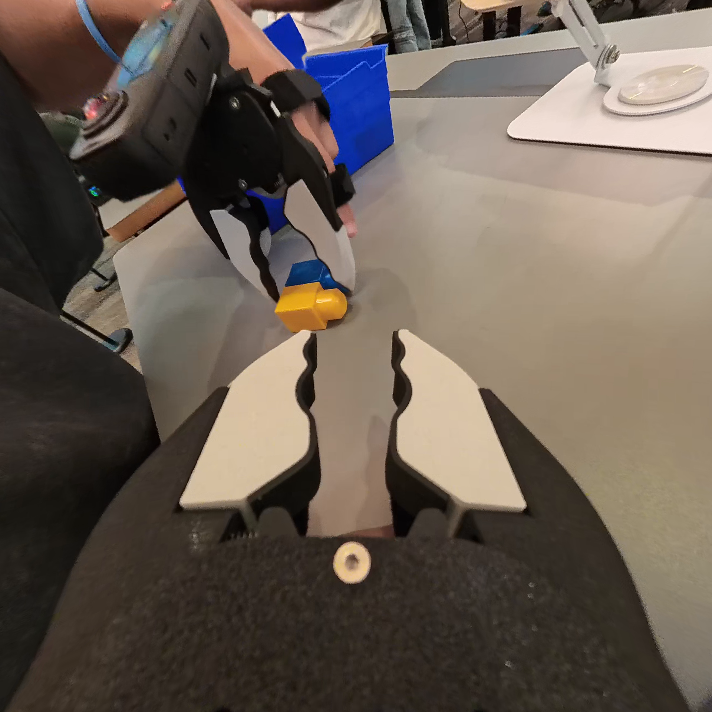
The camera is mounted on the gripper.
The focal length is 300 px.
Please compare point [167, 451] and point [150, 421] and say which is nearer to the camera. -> Point [167, 451]
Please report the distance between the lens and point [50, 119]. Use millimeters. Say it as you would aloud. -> Three hundred eighty-nine millimetres
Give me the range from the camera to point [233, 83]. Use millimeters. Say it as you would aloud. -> One hundred sixty-two millimetres
